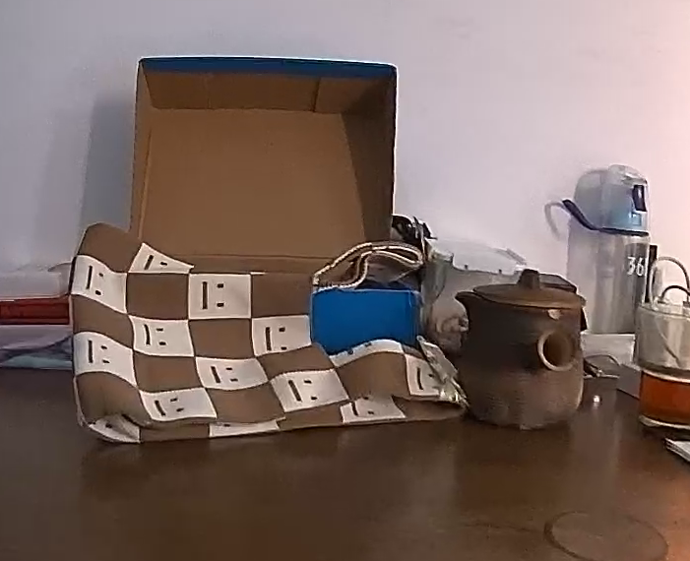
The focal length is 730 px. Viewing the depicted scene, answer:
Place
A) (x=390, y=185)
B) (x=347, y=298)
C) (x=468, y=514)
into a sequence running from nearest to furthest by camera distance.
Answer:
1. (x=468, y=514)
2. (x=347, y=298)
3. (x=390, y=185)

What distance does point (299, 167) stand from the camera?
0.92 metres

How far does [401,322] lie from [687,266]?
53.1cm

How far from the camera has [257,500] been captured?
0.43 metres

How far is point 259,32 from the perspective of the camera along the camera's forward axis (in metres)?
0.91

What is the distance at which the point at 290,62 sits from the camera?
846mm

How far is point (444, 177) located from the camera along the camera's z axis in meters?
0.94

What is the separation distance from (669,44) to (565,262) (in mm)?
347

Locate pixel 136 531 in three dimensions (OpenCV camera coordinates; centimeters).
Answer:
(-11.5, 13.8, 38.0)

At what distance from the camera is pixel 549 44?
0.92 m

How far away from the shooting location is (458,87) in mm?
921

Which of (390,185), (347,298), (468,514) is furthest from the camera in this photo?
(390,185)

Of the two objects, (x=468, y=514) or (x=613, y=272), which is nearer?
(x=468, y=514)

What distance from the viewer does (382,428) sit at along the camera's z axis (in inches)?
23.01

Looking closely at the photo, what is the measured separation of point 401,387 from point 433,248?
328 mm

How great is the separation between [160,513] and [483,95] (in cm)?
70.2

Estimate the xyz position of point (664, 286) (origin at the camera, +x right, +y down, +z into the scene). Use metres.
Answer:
(0.437, -0.005, 0.941)

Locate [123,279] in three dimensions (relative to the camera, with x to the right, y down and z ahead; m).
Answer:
(-0.186, -0.004, 0.604)

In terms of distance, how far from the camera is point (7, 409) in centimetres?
60.0

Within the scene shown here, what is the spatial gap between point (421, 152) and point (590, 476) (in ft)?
1.76

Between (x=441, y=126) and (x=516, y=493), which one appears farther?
(x=441, y=126)

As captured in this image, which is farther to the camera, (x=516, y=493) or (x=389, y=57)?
(x=389, y=57)

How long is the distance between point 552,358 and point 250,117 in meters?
0.51
